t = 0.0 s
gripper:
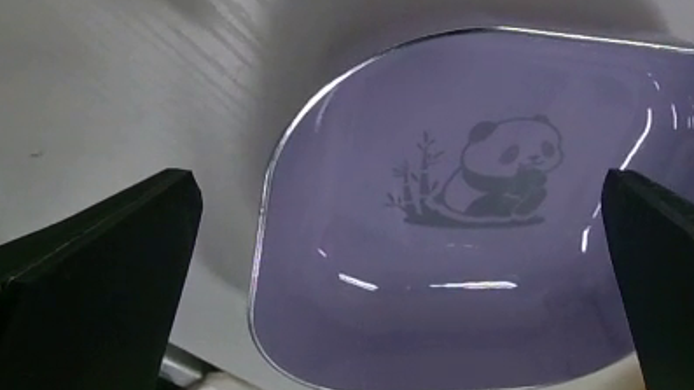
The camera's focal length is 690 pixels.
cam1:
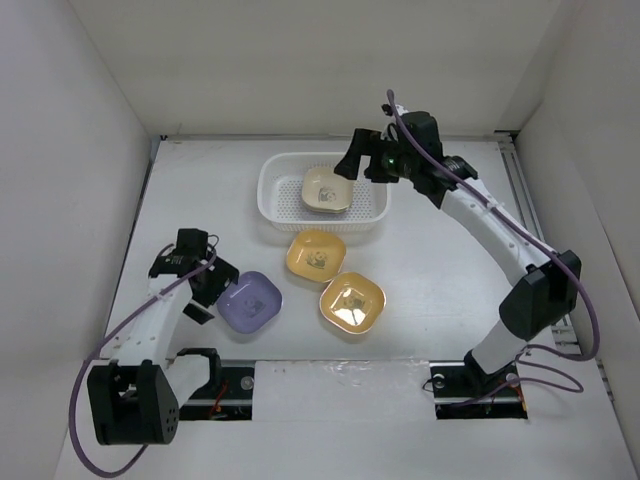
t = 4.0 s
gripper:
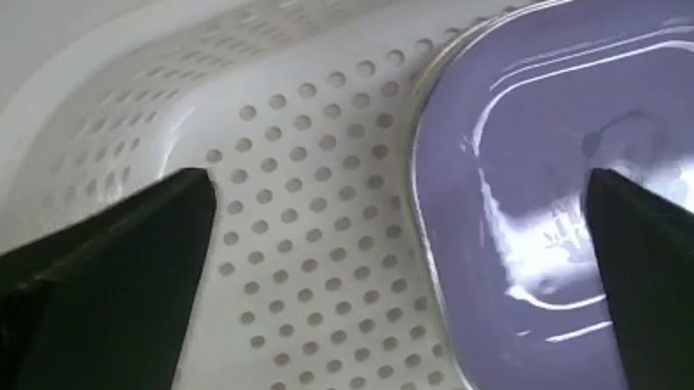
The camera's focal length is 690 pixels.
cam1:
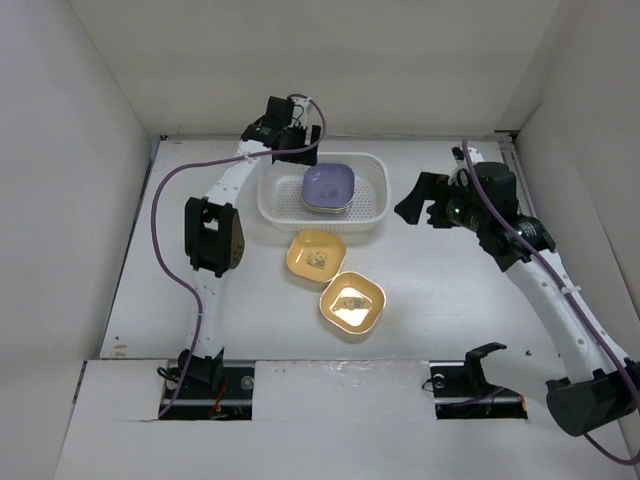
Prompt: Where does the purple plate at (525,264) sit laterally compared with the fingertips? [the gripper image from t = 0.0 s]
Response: Right: 4.3 cm

